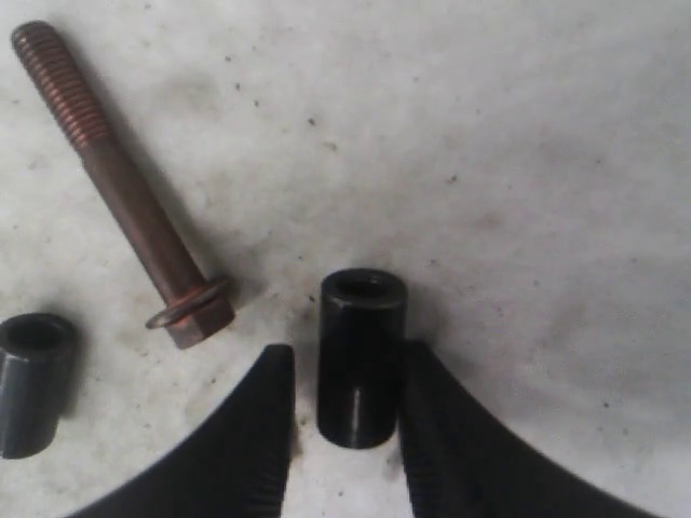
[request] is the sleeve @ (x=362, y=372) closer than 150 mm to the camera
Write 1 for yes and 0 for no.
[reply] 1
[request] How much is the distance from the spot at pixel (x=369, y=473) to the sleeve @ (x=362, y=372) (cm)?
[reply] That's roughly 4.2 cm.
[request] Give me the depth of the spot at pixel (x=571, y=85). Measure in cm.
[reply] It's about 9.3 cm away.
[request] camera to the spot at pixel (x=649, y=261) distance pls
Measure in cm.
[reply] I'd estimate 9.9 cm.
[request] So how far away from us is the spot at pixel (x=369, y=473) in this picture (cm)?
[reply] Somewhere near 12.9 cm.
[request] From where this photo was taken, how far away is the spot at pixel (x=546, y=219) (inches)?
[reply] I'd estimate 4.0 in.
